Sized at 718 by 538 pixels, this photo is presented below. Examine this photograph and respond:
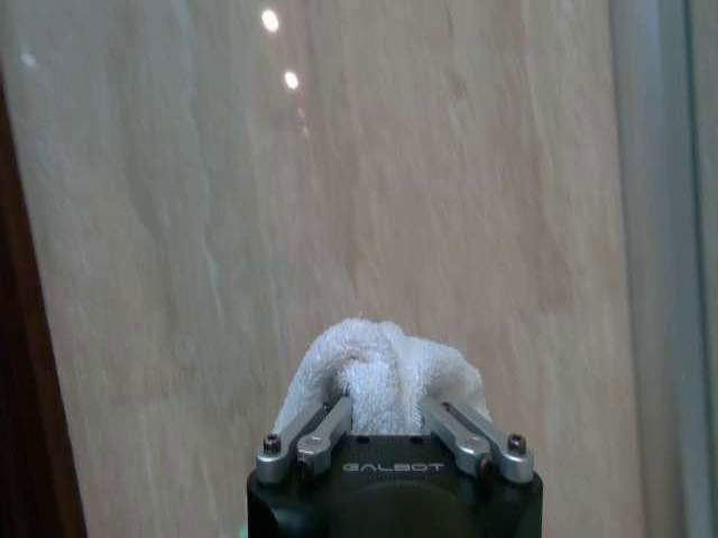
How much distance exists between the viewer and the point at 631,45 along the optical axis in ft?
0.901

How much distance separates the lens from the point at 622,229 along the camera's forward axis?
11.72 inches

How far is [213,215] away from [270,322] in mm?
76

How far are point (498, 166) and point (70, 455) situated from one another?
0.384 m

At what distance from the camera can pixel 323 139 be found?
0.286 meters

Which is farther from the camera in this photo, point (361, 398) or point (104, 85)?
point (104, 85)

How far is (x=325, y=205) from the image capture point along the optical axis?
290 mm

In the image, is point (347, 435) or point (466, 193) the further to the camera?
point (466, 193)

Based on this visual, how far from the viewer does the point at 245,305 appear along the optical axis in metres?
0.289

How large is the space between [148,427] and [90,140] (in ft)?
0.567

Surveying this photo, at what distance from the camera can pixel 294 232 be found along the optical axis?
0.289 metres

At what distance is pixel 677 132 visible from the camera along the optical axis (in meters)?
0.262

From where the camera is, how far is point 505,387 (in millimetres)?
304

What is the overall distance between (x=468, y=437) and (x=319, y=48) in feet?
0.791

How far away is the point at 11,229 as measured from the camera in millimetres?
270

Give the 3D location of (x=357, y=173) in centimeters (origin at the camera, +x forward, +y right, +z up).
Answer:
(29.0, -0.4, 6.1)

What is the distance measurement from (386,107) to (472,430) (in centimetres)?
20.7

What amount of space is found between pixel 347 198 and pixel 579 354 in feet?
0.724

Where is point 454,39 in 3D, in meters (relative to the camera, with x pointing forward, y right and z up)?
(0.287, 0.073, 0.139)

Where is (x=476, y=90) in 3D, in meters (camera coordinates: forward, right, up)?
(0.292, 0.091, 0.111)
